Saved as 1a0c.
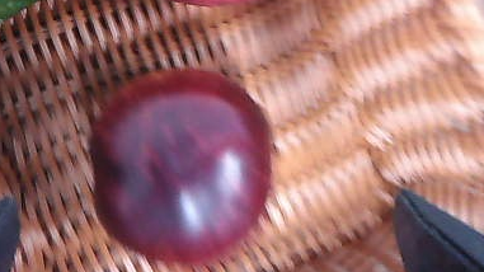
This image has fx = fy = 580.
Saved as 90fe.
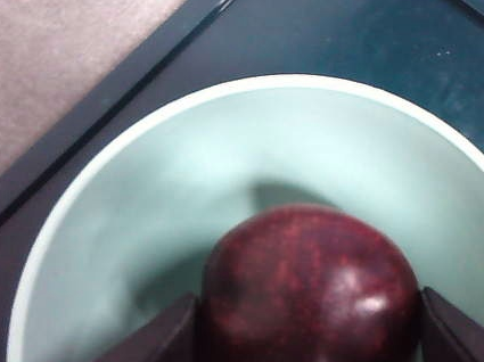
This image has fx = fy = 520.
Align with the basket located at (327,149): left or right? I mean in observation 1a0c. right
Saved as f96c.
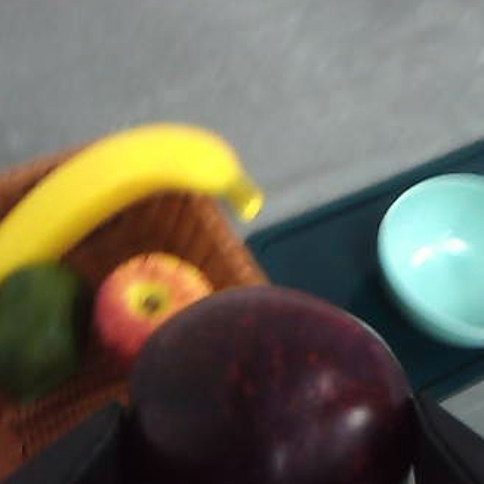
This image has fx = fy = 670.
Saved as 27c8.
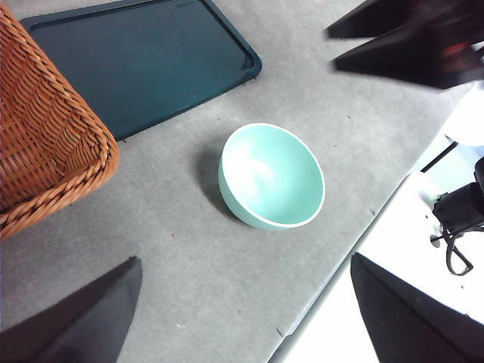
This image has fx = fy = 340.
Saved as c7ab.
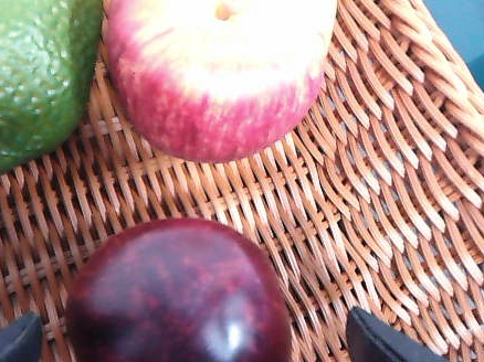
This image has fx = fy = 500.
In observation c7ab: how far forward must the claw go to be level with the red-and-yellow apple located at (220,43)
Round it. 0.03 meters
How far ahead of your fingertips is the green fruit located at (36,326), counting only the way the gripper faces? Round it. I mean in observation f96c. 0.23 meters
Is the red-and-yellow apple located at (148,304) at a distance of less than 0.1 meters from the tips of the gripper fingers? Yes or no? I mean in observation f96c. no
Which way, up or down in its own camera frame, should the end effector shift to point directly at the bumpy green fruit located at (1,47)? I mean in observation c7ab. up
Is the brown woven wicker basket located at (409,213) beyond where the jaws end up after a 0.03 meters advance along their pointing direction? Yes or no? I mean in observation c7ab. yes
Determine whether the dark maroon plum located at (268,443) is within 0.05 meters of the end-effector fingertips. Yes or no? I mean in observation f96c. yes
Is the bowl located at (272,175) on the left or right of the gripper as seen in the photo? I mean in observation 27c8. right
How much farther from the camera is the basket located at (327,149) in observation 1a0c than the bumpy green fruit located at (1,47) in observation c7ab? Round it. 0.09 meters
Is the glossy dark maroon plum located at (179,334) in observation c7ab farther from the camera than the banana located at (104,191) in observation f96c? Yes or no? no
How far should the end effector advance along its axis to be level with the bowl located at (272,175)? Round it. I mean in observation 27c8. 0.30 meters
